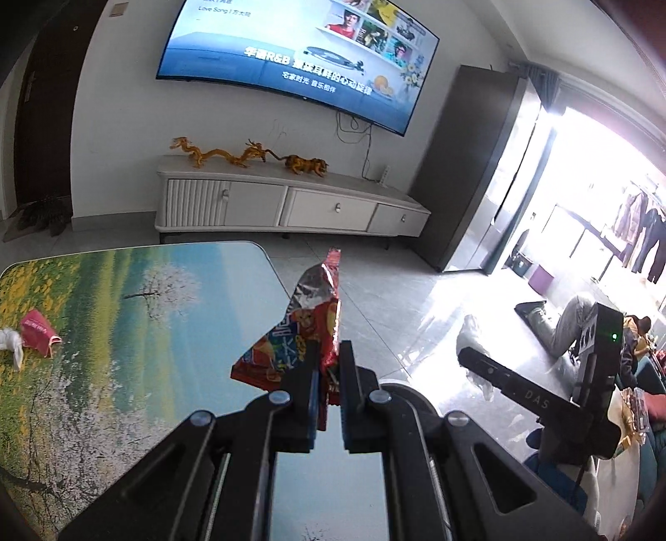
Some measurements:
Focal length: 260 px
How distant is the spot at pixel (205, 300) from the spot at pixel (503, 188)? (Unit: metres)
about 2.097 metres

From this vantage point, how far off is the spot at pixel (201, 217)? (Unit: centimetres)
about 104.7 centimetres

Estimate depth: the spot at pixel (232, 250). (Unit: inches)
about 17.4 inches

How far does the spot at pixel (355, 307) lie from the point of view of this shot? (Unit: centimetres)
about 120.3 centimetres

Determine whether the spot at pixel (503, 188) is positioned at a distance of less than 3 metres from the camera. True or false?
true

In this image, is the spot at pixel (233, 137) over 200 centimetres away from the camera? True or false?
false

